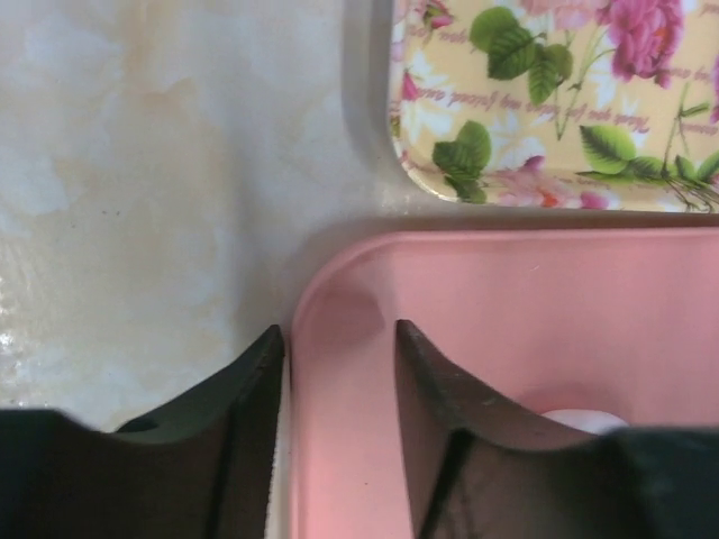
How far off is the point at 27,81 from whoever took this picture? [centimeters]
11.5cm
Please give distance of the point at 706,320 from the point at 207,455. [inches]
8.6in
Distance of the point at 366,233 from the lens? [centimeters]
15.3cm
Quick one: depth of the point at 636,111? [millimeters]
167mm
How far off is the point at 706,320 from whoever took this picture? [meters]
0.207m
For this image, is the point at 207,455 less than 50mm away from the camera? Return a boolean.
false
